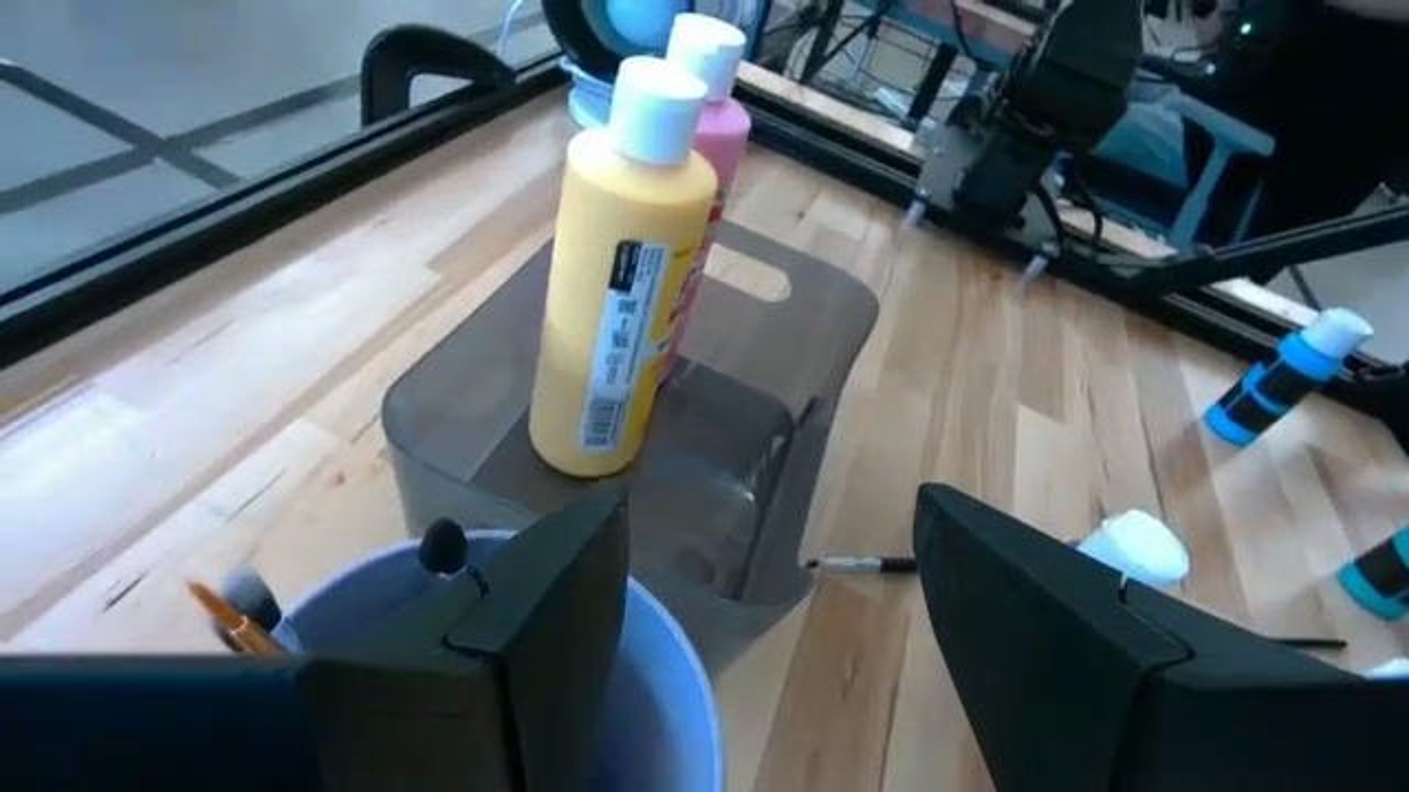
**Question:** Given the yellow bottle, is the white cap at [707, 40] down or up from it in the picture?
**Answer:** Up.

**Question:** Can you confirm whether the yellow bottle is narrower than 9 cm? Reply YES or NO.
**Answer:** YES.

